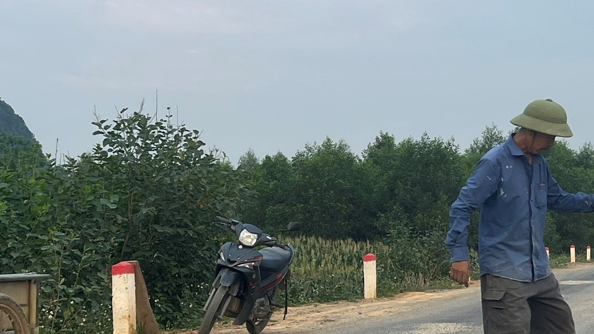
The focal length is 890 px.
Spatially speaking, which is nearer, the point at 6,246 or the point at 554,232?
the point at 6,246

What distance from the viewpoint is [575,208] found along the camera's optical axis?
642 cm

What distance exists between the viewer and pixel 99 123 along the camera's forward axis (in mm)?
13235

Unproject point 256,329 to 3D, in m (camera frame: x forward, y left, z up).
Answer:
(11.06, 0.51, -2.03)

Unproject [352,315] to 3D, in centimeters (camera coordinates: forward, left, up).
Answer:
(1458, -91, -243)

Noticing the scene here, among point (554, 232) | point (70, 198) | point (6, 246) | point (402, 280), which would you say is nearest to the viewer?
point (6, 246)

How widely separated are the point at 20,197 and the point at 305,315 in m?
5.69

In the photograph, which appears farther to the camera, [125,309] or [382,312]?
[382,312]

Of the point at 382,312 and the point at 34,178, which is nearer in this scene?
the point at 34,178

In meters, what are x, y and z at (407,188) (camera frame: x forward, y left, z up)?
(61.12, -7.51, -1.50)

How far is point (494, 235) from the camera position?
19.4ft

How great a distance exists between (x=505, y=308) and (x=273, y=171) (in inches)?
2739

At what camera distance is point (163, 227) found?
1273cm

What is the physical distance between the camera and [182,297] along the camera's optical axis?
524 inches

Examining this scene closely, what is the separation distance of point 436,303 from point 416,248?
36.2 ft

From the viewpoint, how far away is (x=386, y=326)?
1181 cm

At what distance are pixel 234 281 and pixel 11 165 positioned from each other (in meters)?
3.74

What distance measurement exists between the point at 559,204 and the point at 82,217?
7.71 meters

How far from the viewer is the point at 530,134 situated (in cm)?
596

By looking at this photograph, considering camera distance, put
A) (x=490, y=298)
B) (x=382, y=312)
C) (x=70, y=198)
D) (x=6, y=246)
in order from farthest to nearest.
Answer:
(x=382, y=312) → (x=70, y=198) → (x=6, y=246) → (x=490, y=298)

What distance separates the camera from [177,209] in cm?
1303

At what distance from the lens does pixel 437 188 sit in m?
61.2

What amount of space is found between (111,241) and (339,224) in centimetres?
5292
